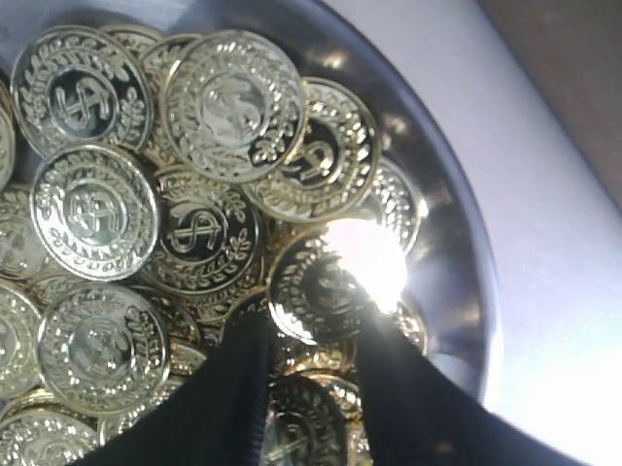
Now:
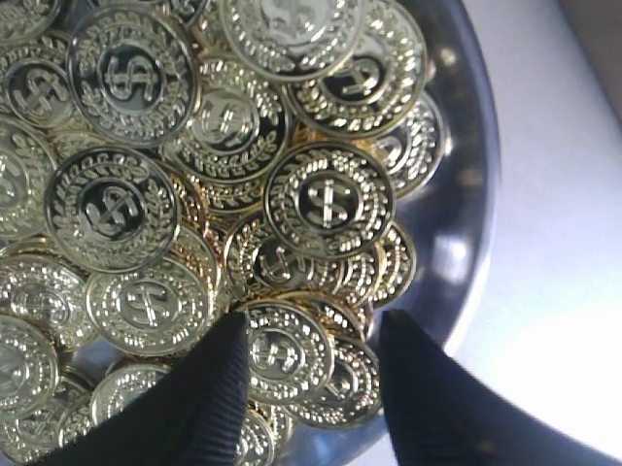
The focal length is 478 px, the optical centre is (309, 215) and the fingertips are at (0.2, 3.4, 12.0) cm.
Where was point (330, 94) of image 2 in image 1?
[290, 183]
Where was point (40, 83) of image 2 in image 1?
[11, 236]
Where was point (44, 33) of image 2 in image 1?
[5, 189]
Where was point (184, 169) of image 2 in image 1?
[164, 288]
